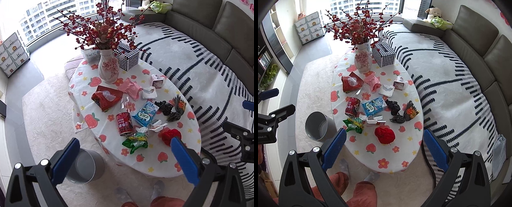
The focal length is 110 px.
the oval table seen at (160, 167) depth (from camera)	41.4 centimetres
3D distance between the red milk can seen at (123, 123) and the green wrapper seen at (135, 143)	9.2 centimetres
the grey bin seen at (85, 167) camera depth	69.9 centimetres
the spot at pixel (38, 105)/the red milk can seen at (123, 123) closer to camera	the red milk can seen at (123, 123)
greater camera distance (the red pouch seen at (106, 97), the crumpled red ball seen at (170, 135))	the red pouch
the beaded tissue box seen at (127, 56) distance from viewpoint	59.6 centimetres
the green wrapper seen at (135, 143) camera depth	41.5 centimetres
